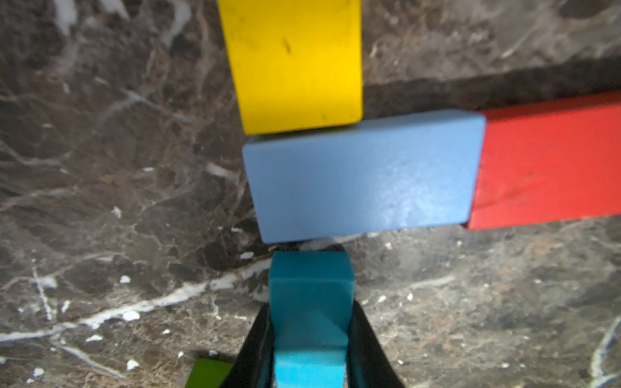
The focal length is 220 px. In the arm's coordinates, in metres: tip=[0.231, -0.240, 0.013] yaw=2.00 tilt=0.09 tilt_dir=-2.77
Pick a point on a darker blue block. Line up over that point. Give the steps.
Darker blue block: pixel (310, 288)
Going straight down, the gripper lands at: (305, 311)
Error right in the picture ≈ 0.002 m
Error up in the picture ≈ 0.026 m
Picture right, in the arm's axes = (cos(yaw), sin(yaw)) = (cos(2.00), sin(2.00)) = (-0.416, 0.909)
Picture up, in the arm's axes = (-sin(yaw), cos(yaw)) = (-0.909, -0.416)
Move = error right × picture right + error up × picture up = 0.002 × (-0.416, 0.909) + 0.026 × (-0.909, -0.416) = (-0.024, -0.009) m
New position = tip + move = (0.231, -0.240) + (-0.024, -0.009) = (0.207, -0.249) m
Distance to move = √((-0.024)² + (-0.009)²) = 0.026 m
Lined up to begin with (within 0.02 m)? 0.026 ≥ 0.02, so no
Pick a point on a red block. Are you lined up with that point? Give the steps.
Red block: pixel (551, 164)
Going straight down, the gripper lands at: (305, 311)
Error right in the picture ≈ 0.062 m
Error up in the picture ≈ 0.066 m
Picture right, in the arm's axes = (cos(yaw), sin(yaw)) = (cos(2.00), sin(2.00)) = (-0.416, 0.909)
Picture up, in the arm's axes = (-sin(yaw), cos(yaw)) = (-0.909, -0.416)
Move = error right × picture right + error up × picture up = 0.062 × (-0.416, 0.909) + 0.066 × (-0.909, -0.416) = (-0.086, 0.029) m
New position = tip + move = (0.231, -0.240) + (-0.086, 0.029) = (0.145, -0.211) m
Distance to move = √((-0.086)² + 0.029²) = 0.091 m
Lined up (within 0.02 m)? 0.091 ≥ 0.02, so no
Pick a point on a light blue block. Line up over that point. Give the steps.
Light blue block: pixel (363, 175)
Going straight down, the gripper lands at: (305, 311)
Error right in the picture ≈ 0.015 m
Error up in the picture ≈ 0.065 m
Picture right, in the arm's axes = (cos(yaw), sin(yaw)) = (cos(2.00), sin(2.00)) = (-0.416, 0.909)
Picture up, in the arm's axes = (-sin(yaw), cos(yaw)) = (-0.909, -0.416)
Move = error right × picture right + error up × picture up = 0.015 × (-0.416, 0.909) + 0.065 × (-0.909, -0.416) = (-0.065, -0.013) m
New position = tip + move = (0.231, -0.240) + (-0.065, -0.013) = (0.166, -0.253) m
Distance to move = √((-0.065)² + (-0.013)²) = 0.066 m
Lined up to begin with (within 0.02 m)? 0.066 ≥ 0.02, so no
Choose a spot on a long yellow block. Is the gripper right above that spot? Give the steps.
Long yellow block: pixel (292, 60)
Going straight down, the gripper lands at: (305, 311)
Error right in the picture ≈ -0.002 m
Error up in the picture ≈ 0.089 m
Picture right, in the arm's axes = (cos(yaw), sin(yaw)) = (cos(2.00), sin(2.00)) = (-0.416, 0.909)
Picture up, in the arm's axes = (-sin(yaw), cos(yaw)) = (-0.909, -0.416)
Move = error right × picture right + error up × picture up = -0.002 × (-0.416, 0.909) + 0.089 × (-0.909, -0.416) = (-0.080, -0.039) m
New position = tip + move = (0.231, -0.240) + (-0.080, -0.039) = (0.151, -0.279) m
Distance to move = √((-0.080)² + (-0.039)²) = 0.089 m
Lined up (within 0.02 m)? 0.089 ≥ 0.02, so no
